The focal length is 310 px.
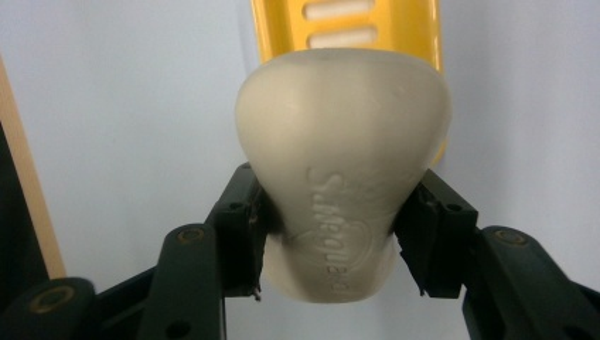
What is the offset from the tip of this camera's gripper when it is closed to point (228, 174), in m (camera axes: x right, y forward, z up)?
(-0.057, 0.098, 0.003)

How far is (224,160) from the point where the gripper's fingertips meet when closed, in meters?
0.113

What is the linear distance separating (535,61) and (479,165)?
72 mm

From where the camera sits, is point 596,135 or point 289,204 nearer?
point 289,204

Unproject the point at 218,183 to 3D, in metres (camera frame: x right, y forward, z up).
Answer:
(-0.055, 0.211, -0.009)

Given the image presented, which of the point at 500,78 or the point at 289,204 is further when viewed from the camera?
the point at 500,78

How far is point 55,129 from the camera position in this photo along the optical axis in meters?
0.205

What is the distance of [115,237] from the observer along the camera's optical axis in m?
0.220

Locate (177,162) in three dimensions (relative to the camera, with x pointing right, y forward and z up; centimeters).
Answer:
(-8.3, 20.9, 0.5)

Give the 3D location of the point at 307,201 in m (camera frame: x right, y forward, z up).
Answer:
(0.002, 0.067, -0.007)

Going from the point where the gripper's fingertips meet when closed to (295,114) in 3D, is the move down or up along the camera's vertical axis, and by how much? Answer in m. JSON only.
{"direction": "up", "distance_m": 0.017}

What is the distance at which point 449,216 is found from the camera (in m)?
0.069

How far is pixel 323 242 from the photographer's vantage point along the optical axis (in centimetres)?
7.6

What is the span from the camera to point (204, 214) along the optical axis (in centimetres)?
21.6

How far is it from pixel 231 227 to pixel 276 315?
0.626 ft

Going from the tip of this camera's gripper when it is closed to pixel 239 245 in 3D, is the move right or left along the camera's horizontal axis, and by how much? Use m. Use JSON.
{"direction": "left", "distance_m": 0.022}

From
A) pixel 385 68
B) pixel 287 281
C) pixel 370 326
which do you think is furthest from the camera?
pixel 370 326

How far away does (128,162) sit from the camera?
209mm

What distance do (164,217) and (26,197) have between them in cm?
9.8

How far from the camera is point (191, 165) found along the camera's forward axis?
0.209 metres

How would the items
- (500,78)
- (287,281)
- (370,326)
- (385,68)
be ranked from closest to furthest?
(385,68)
(287,281)
(500,78)
(370,326)

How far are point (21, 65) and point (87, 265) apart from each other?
0.142 metres

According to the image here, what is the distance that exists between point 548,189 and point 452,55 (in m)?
0.114

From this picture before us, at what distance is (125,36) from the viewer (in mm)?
193

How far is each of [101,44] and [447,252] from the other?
0.738 ft

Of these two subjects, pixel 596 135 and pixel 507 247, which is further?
pixel 596 135

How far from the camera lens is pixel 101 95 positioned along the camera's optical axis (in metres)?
0.200
